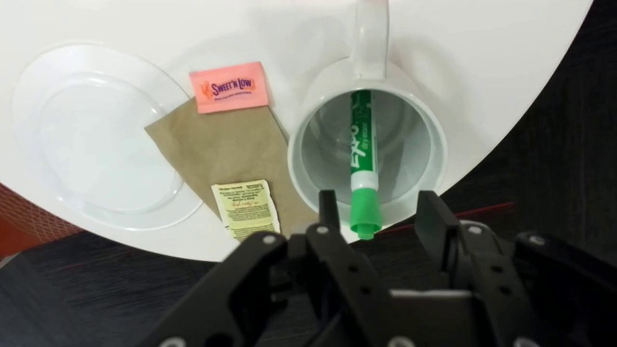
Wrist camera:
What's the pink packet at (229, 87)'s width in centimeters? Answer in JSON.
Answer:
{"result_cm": 3.5}
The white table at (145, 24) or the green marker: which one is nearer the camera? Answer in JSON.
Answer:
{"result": "green marker"}
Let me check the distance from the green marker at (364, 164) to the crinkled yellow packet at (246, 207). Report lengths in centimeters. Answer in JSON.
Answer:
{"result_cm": 16.4}
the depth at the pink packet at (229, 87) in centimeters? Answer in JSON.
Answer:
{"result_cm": 29.2}
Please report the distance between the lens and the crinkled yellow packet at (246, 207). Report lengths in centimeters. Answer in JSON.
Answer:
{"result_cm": 34.6}
